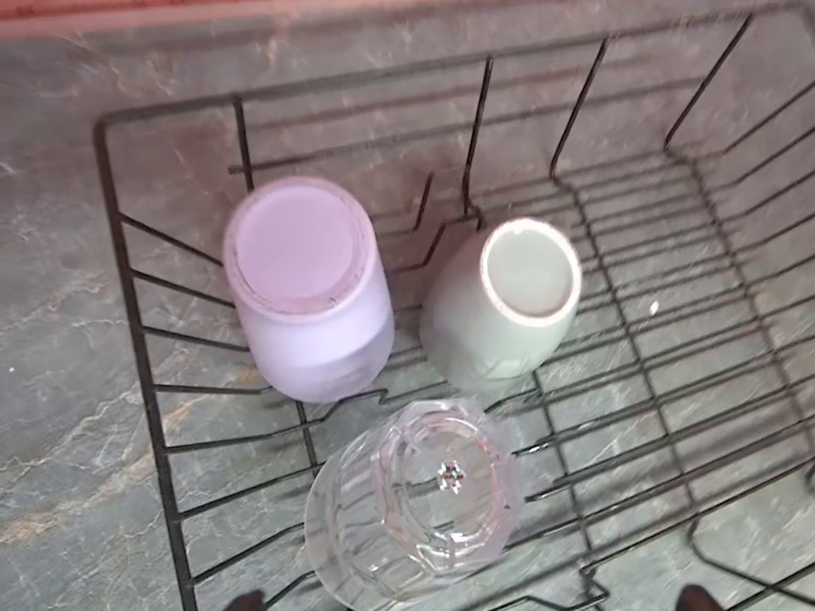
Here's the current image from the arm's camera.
Question: How much distance lies between the lilac tumbler at (298,248) and the mug at (501,305), point to point? Reply in plain English.
Answer: Looks like 9.5 centimeters.

Question: Quick one: depth of the rack at (766,438)? Reply in plain English.
Answer: It's 42.9 centimeters away.

Question: Ignore everything else; how wide is the mug at (501,305)? Reply in plain English.
Answer: 6.7 centimeters, roughly.

Question: Who's farther from the camera here, the mug at (501,305) or the lilac tumbler at (298,248)? Reply in plain English.
Answer: The mug is deeper.

